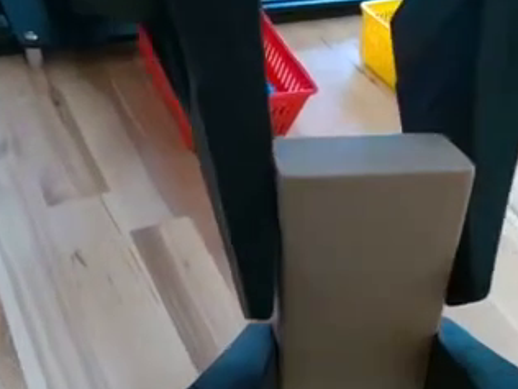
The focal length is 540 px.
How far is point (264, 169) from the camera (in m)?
0.087
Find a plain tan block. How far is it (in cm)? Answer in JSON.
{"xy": [372, 194], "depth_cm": 8.3}
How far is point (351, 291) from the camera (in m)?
0.092
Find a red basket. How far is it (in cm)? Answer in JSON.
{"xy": [292, 84], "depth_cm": 44.7}
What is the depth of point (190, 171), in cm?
41.7
